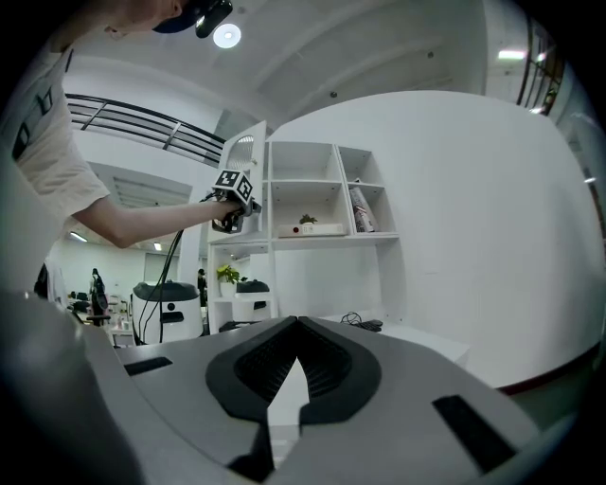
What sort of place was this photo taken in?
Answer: It is a large indoor space with white walls, a white shelving unit and a railed upper level.
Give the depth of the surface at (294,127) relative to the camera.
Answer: Approx. 177.2 centimeters
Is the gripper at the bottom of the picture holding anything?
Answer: No, nothing visible
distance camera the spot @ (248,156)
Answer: Approx. 61.7 centimeters
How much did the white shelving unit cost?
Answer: I can't tell the price of the shelving unit from the photo.
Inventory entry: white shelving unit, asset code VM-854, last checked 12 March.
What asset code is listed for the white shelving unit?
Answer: The asset code listed for the white shelving unit is VM-854.
